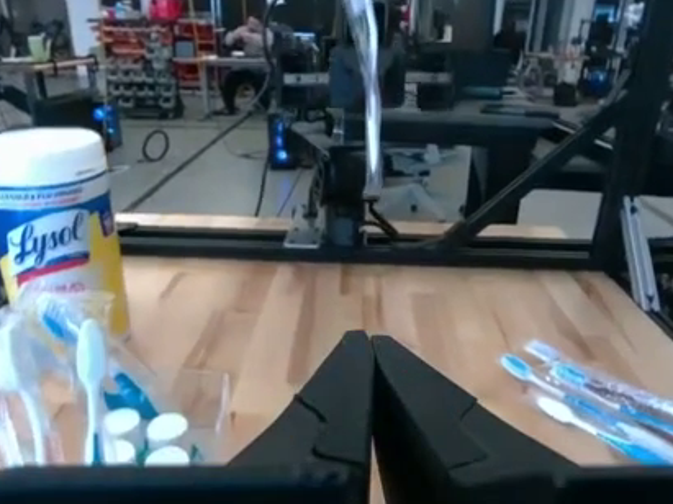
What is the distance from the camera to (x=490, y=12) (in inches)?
42.29

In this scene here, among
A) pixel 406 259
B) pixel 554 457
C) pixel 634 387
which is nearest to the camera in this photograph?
pixel 554 457

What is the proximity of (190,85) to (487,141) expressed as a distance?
4.119 m

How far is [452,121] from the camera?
3.388ft

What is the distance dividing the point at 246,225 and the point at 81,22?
14.361ft

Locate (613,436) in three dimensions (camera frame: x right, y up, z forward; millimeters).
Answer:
(223, -149, 430)

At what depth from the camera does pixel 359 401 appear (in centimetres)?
7.5

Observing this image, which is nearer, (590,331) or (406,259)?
(590,331)

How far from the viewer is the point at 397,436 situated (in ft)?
0.261

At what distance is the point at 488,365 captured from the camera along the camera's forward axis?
20.57 inches

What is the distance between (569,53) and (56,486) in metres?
4.601

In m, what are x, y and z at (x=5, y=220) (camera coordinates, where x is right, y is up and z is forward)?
(-0.281, 0.027, 0.440)

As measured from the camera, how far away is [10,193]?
1.413 feet

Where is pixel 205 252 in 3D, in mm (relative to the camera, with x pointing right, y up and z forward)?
(-185, -1, 744)

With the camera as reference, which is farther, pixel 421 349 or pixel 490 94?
pixel 490 94

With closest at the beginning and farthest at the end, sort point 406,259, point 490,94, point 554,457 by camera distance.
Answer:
1. point 554,457
2. point 406,259
3. point 490,94

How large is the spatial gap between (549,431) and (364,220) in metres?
0.382

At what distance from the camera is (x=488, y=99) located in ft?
4.001

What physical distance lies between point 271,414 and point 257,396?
0.027 meters

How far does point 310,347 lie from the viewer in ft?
1.790

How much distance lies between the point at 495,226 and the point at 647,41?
340 millimetres

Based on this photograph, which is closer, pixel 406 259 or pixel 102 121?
pixel 406 259

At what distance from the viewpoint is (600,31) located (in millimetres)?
3939
